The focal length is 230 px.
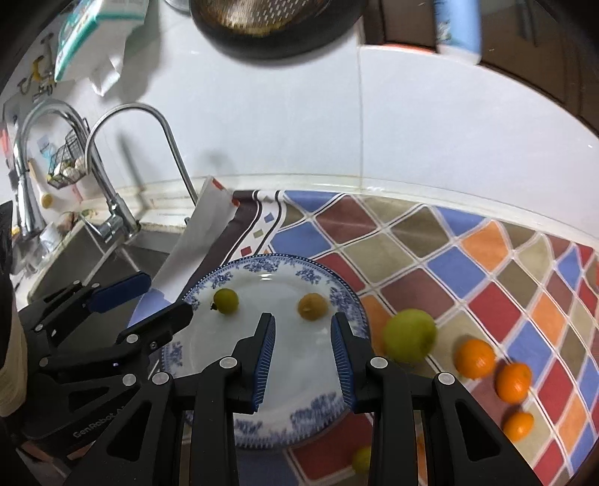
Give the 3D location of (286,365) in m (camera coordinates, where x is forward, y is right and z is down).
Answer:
(0.198, -0.015, 0.100)

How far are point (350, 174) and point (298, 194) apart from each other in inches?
3.17

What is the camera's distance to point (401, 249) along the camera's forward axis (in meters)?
0.285

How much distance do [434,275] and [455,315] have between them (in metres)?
0.060

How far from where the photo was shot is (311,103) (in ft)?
0.812

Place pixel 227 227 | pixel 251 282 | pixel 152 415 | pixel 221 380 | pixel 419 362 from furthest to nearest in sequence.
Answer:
pixel 227 227 > pixel 251 282 > pixel 419 362 > pixel 221 380 > pixel 152 415

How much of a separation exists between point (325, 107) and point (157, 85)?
0.978ft

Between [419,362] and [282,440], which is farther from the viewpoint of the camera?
[419,362]

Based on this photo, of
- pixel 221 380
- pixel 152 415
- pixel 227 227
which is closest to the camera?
pixel 152 415

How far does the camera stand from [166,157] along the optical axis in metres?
0.371

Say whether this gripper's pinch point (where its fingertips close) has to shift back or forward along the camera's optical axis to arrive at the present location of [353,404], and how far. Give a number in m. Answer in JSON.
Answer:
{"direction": "back", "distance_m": 0.066}

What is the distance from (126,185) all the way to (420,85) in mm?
676

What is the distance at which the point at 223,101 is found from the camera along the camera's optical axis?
0.878 ft

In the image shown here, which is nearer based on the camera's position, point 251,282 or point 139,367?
point 139,367

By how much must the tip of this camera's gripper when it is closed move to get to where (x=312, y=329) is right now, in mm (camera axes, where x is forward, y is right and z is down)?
(90, 9, 34)

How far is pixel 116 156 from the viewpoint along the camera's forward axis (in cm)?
39.7

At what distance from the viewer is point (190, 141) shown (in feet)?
1.088

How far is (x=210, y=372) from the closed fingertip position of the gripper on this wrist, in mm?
69

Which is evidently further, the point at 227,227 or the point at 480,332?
the point at 227,227

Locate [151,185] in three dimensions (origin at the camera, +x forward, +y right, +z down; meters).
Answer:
(0.439, -0.357, -0.168)

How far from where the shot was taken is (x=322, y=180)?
0.327 m

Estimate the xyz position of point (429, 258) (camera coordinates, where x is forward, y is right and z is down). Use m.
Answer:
(0.269, 0.166, 0.001)

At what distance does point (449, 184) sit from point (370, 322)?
22.2cm

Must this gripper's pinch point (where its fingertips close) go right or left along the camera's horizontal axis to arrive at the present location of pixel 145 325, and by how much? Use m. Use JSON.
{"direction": "left", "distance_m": 0.084}

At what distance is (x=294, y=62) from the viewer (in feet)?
0.683

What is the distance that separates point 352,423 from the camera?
0.507ft

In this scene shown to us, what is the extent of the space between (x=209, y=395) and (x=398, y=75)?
316 mm
